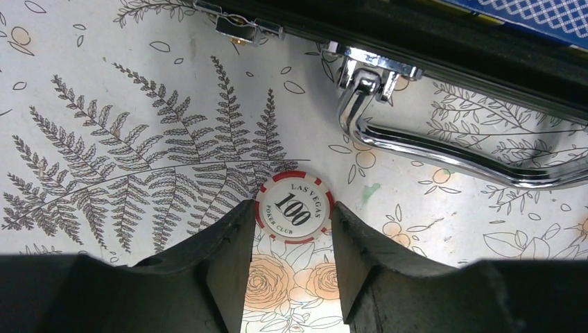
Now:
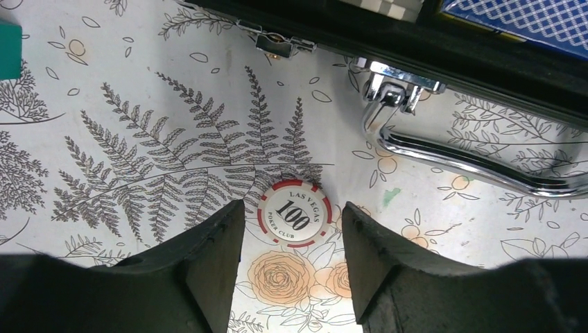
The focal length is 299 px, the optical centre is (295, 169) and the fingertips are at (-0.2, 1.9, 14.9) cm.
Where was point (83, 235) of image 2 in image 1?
[39, 244]
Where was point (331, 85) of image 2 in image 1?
[303, 75]
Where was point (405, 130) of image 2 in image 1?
[383, 122]
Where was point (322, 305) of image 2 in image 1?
[303, 308]
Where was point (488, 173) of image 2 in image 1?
[469, 165]
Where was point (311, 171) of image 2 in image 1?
[286, 167]
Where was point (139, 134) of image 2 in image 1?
[97, 132]
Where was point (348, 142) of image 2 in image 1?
[324, 136]
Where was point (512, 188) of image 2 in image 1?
[494, 180]
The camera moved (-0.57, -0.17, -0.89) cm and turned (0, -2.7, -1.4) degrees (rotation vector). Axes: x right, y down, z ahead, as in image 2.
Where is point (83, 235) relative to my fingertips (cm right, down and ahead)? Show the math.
In image 1: (39, 244)
Lens distortion: small
Corrected for the turn = (39, 244) rotated by (0, 2.7, 1.4) degrees = (61, 235)
Disparity in x = 61 − 83 = -22 px
Pixels from centre = 61 − 295 = -234 px
Depth = (focal length × move right − pixels from centre × move ahead) ÷ disparity = (299 × (-0.57) − (-234) × (-0.89)) ÷ (-22) = (-170.43 − 208.26) ÷ (-22) = -378.69 ÷ (-22) = 17.2 cm
Right of the camera ≈ -12.4 cm
Down from the camera ≈ 3.8 cm
Offset = (right, down, depth) − fingertips = (-12.4, 3.8, 17.2) − (-0.2, 1.9, 14.9) = (-12.2, 1.9, 2.3) cm
Would closing now pinch that exact spot? no
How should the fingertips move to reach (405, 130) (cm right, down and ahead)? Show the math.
In image 1: (383, 122)
Lens distortion: small
Corrected for the turn = (383, 122) rotated by (0, 2.7, 1.4) degrees = (400, 124)
Disparity in y = 124 − 130 = -6 px, too small to triangulate
Estimated depth ≈ 14.5 cm
Right of the camera = (x − centre x) × depth ÷ focal length = (405 − 295) × 14.5 ÷ 299 = 5.3 cm
Down from the camera = (y − centre y) × depth ÷ focal length = (130 − 169) × 14.5 ÷ 299 = -1.9 cm
Offset = (right, down, depth) − fingertips = (5.3, -1.9, 14.5) − (-0.2, 1.9, 14.9) = (5.5, -3.8, -0.4) cm
Would closing now pinch that exact spot? no
